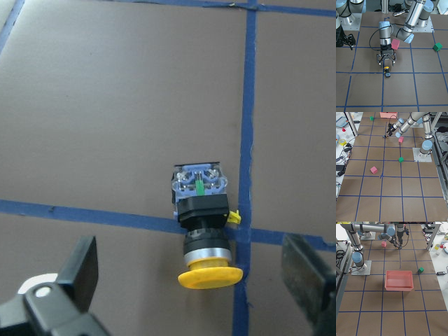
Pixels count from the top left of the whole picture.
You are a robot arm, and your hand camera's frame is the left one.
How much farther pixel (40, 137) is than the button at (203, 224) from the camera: 6 centimetres.
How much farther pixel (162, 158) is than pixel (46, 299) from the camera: 16 centimetres.
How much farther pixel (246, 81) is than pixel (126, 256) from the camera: 7 centimetres.
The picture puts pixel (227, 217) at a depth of 21 centimetres.
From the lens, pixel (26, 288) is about 22 centimetres away.
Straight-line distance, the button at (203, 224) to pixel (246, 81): 15 centimetres.
